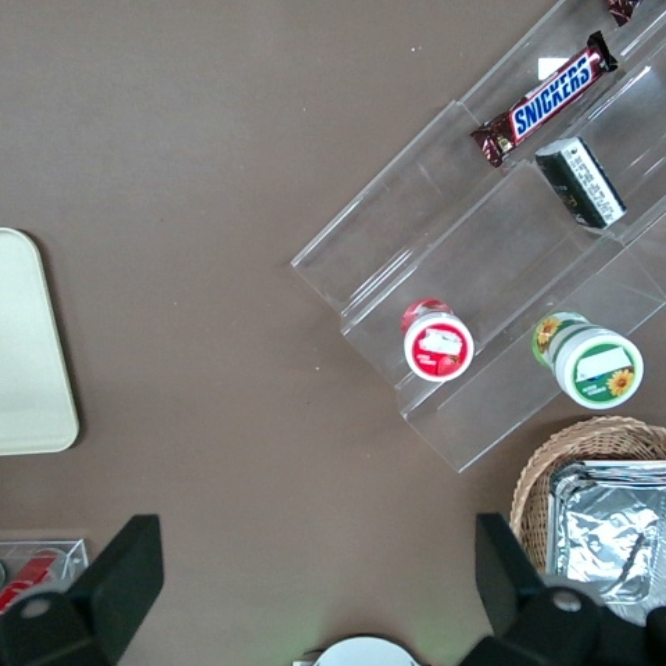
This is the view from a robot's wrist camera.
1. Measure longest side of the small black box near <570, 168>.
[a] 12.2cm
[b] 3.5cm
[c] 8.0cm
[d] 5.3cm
c
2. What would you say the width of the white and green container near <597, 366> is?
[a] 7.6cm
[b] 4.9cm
b
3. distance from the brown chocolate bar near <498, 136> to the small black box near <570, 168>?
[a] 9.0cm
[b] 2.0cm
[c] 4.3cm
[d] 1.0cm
a
